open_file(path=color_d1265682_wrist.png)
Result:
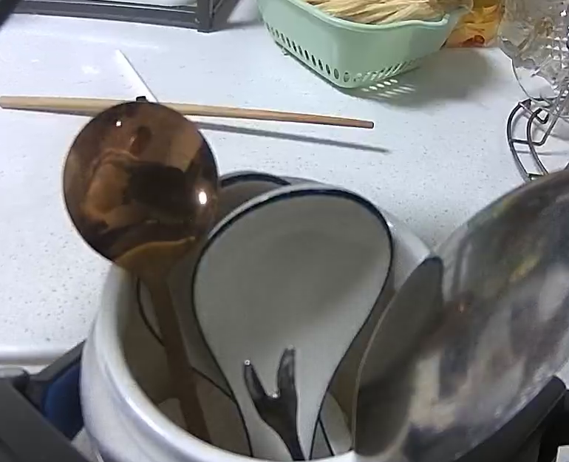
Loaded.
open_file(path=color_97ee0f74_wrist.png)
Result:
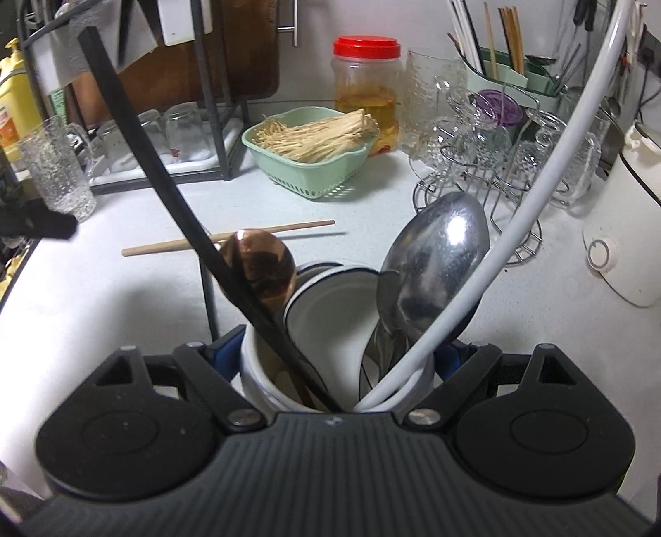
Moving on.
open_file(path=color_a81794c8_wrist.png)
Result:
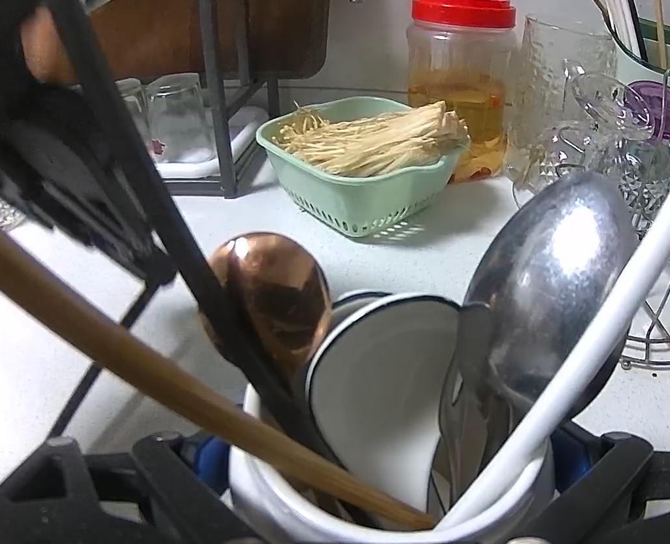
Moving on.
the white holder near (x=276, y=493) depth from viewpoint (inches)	3.2
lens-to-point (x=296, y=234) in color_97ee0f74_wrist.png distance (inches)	12.2
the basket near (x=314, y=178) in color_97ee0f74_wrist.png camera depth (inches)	12.0
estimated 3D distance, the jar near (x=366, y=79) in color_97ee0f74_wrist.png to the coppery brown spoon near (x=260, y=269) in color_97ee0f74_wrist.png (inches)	13.7
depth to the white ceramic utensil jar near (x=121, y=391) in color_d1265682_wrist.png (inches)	3.0
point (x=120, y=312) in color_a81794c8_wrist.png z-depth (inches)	11.8
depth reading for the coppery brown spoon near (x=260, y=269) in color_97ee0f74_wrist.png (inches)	3.5
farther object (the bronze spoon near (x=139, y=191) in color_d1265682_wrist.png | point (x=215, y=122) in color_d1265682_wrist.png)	point (x=215, y=122) in color_d1265682_wrist.png
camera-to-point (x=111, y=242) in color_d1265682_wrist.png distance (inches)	3.5
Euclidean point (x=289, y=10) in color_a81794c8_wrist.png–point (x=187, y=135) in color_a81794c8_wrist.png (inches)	5.9
